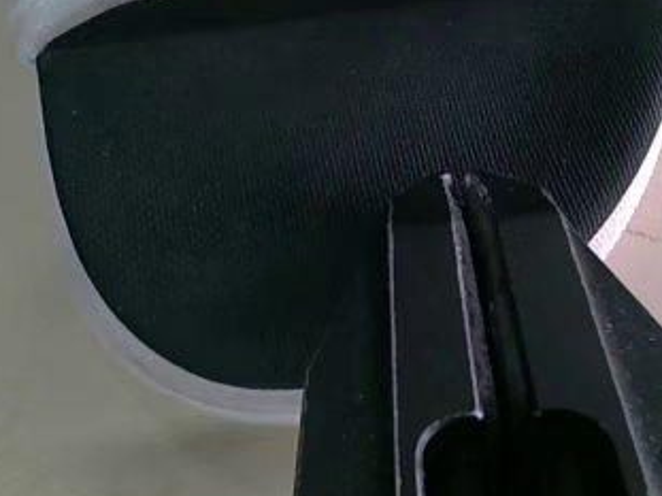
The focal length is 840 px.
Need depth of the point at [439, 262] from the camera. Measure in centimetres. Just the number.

7.4

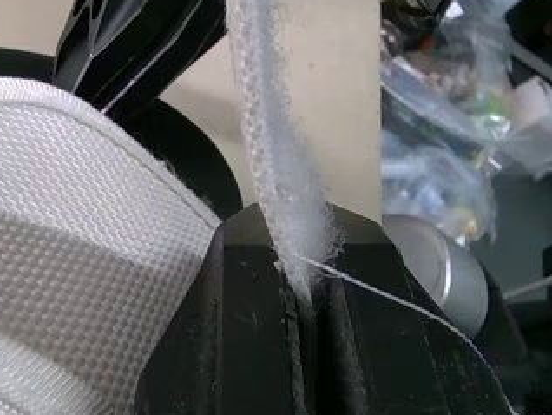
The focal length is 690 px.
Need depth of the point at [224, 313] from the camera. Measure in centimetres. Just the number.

6.4

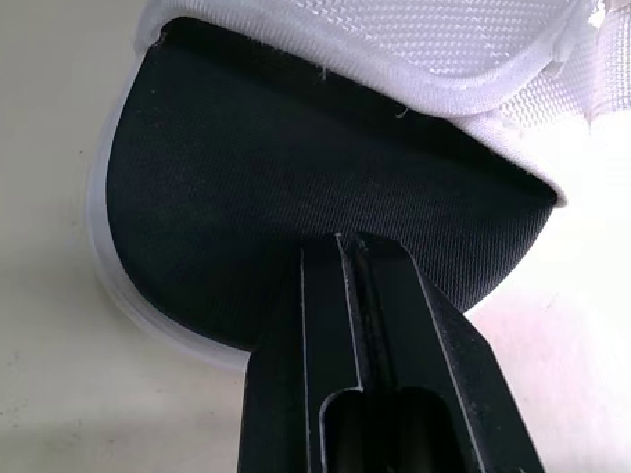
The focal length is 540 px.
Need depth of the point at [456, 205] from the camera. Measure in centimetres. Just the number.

10.8

